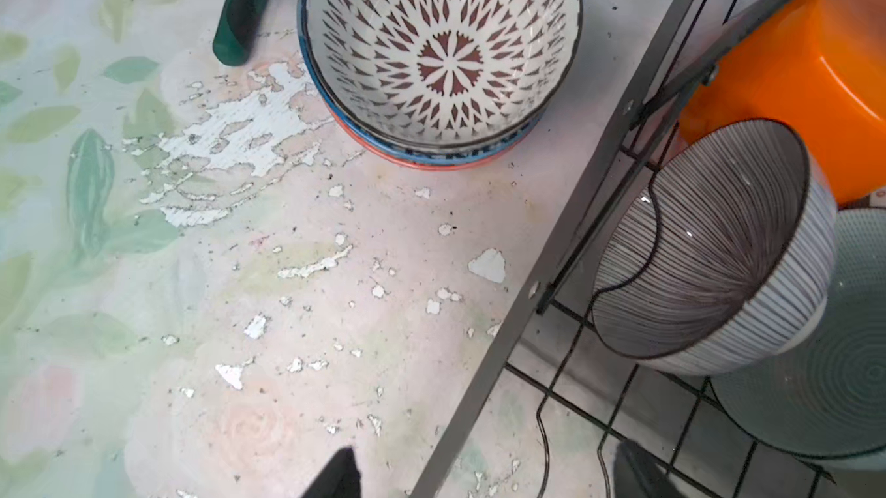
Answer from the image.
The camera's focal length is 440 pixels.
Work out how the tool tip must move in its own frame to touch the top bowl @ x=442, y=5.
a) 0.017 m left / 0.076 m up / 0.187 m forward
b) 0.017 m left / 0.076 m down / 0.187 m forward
a)
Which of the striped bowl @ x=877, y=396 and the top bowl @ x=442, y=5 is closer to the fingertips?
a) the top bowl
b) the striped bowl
b)
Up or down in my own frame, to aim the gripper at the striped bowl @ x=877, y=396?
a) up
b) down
b)
